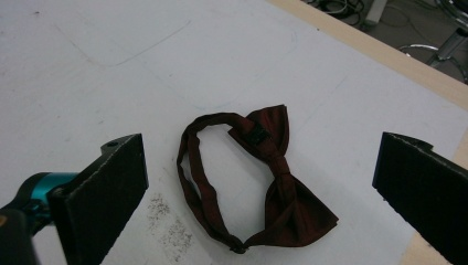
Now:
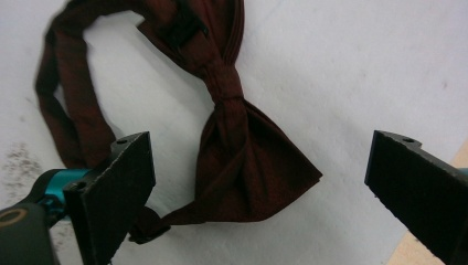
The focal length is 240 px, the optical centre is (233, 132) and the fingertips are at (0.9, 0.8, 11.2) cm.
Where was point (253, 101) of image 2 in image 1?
[295, 176]
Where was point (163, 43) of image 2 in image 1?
[245, 142]
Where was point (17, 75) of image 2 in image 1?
[159, 155]
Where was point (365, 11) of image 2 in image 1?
[355, 128]
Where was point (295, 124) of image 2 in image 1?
[319, 191]
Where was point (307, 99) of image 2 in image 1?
[325, 177]
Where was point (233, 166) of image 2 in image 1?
[287, 211]
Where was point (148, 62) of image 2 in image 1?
[232, 151]
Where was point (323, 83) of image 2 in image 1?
[334, 168]
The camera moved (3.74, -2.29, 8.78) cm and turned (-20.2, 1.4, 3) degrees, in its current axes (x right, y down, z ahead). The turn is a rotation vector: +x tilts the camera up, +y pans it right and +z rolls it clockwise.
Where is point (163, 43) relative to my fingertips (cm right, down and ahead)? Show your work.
Same point in image 1: (245, 142)
Lens distortion: small
Corrected for the turn = (245, 142) rotated by (20.2, -1.4, -3) degrees = (238, 54)
Shift in x = 238 - 163 = 75 px
Pixels from centre = 238 - 233 = 5 px
Depth = (focal length · move right - pixels from centre · move ahead) / shift = (240 · 3.74 - 5 · 8.78) / 75 = (897.6 - 43.9) / 75 = 853.7 / 75 = 11.4 cm
Right of the camera = (x - centre x) · depth / focal length = (163 - 233) · 11.4 / 240 = -3.3 cm
Down from the camera = (y - centre y) · depth / focal length = (43 - 132) · 11.4 / 240 = -4.2 cm
Offset = (right, down, depth) - fingertips = (-3.3, -4.2, 11.4) - (0.9, 0.8, 11.2) = (-4.2, -5.0, 0.2) cm
Would closing now pinch that exact spot? no
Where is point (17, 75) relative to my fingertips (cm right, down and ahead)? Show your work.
Same point in image 1: (159, 155)
Lens distortion: small
Corrected for the turn = (159, 155) rotated by (20.2, -1.4, -3) degrees = (149, 73)
Shift in x = 149 - 17 = 132 px
Pixels from centre = 149 - 233 = -84 px
Depth = (focal length · move right - pixels from centre · move ahead) / shift = (240 · 3.74 - (-84) · 8.78) / 132 = (897.6 - (-737.52)) / 132 = 1635.12 / 132 = 12.4 cm
Right of the camera ≈ -11.3 cm
Down from the camera ≈ -3.0 cm
Offset = (right, down, depth) - fingertips = (-11.3, -3.0, 12.4) - (0.9, 0.8, 11.2) = (-12.2, -3.8, 1.2) cm
Would closing now pinch that exact spot? no
